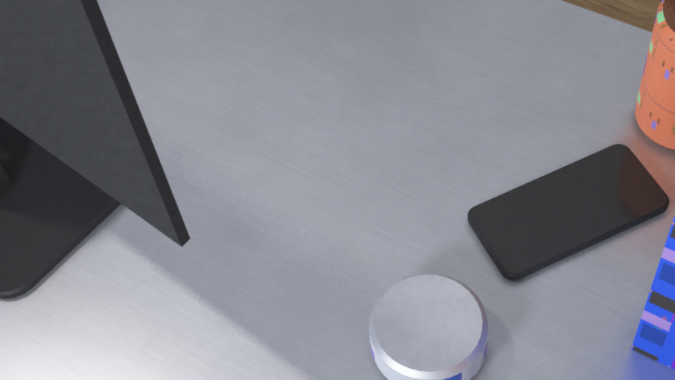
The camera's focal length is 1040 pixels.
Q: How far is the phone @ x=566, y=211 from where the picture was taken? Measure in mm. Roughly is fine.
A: 811
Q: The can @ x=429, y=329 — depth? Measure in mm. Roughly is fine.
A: 734
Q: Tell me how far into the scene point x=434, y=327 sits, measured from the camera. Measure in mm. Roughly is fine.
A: 735
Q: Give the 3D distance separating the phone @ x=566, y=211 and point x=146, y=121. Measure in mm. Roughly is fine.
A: 370
